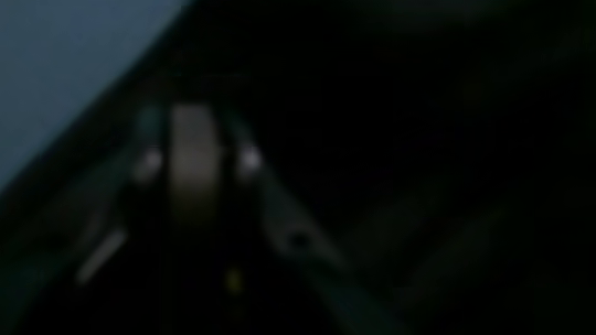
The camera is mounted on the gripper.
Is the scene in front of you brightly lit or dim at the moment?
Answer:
It's very dim, with most of the view nearly black.
How far from the surface at (x=89, y=128) is the spot near (x=468, y=69)? I need it in mm. Answer in JSON.
Answer:
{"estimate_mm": 119}
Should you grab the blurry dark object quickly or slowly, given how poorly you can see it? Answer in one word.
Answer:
Slowly
Which of the two, the surface at (x=188, y=146) or the surface at (x=584, y=54), is further from the camera? Answer in JSON.
Answer:
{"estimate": "surface at (x=584, y=54)"}
What's the distance between the surface at (x=584, y=54) and the surface at (x=49, y=179)? I need it in mm. Answer in JSON.
Answer:
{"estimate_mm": 176}
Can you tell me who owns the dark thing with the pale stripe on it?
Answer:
No, I can't tell who owns it from what I can see.
